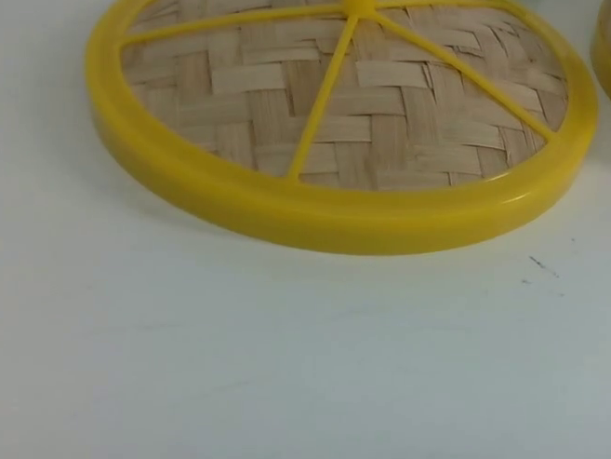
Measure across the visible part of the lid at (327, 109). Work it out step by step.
Actual span ≈ 19.3 cm
Endpoints: (142, 109), (595, 109)
Span in pixels = 595 - 142 = 453 px
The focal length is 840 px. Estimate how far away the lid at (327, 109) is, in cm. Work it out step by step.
Depth = focal length × actual span / span in pixels = 840 × 19.3 / 453 = 35.8 cm
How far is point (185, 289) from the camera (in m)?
0.283
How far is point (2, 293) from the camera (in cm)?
27.0
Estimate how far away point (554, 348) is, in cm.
28.9
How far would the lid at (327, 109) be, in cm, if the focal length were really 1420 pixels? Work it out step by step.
Depth = focal length × actual span / span in pixels = 1420 × 19.3 / 453 = 60.5 cm
